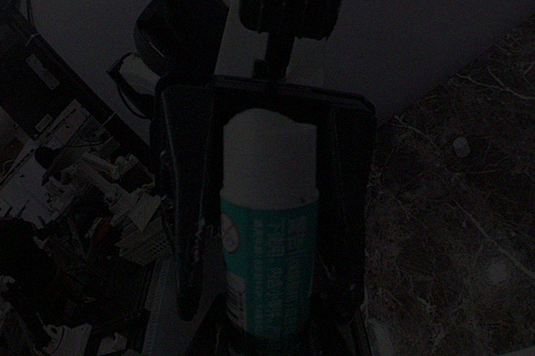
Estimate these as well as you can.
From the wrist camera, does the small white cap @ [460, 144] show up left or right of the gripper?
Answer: right
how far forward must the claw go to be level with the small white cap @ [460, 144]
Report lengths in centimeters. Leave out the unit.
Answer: 32.4
